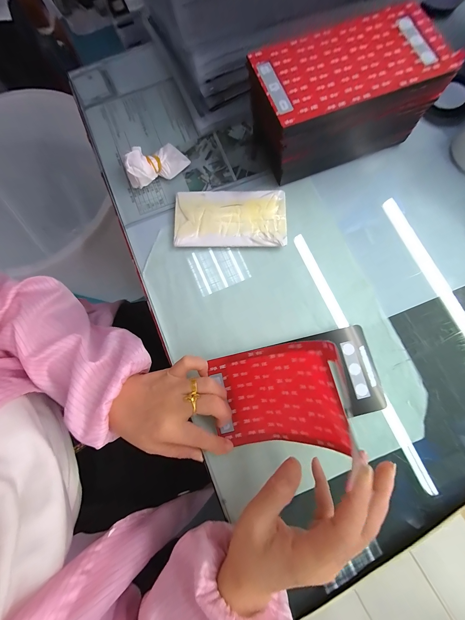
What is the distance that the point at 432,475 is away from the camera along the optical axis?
26.3 centimetres

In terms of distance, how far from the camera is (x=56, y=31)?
121.1 centimetres

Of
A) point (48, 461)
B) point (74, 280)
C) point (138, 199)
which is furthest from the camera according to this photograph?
point (74, 280)

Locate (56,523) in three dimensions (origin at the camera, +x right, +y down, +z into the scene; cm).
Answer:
(-14.4, 17.5, 19.6)

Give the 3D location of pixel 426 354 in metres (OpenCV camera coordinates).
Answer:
(0.237, 0.055, 0.293)

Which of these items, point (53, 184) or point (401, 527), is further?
point (53, 184)

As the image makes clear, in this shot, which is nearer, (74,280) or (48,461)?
(48,461)

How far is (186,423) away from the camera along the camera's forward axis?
243mm

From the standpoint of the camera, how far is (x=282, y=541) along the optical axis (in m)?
0.179

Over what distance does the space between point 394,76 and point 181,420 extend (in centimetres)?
41.9

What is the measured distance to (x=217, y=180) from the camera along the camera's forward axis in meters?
0.348

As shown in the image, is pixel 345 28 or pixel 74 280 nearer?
pixel 345 28

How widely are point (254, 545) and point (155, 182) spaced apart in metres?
0.417

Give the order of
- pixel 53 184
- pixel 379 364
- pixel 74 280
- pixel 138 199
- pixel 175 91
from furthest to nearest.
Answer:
pixel 53 184
pixel 74 280
pixel 175 91
pixel 138 199
pixel 379 364

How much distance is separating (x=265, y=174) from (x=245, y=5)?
0.532 feet

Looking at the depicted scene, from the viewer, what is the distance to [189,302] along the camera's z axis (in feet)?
1.052

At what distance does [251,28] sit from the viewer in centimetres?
27.9

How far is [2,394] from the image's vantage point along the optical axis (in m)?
0.206

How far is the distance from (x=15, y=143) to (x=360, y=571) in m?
1.125

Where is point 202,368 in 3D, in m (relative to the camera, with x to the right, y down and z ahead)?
(-0.033, 0.064, 0.263)

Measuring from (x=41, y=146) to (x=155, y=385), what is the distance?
33.33 inches

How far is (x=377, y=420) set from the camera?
0.915 feet
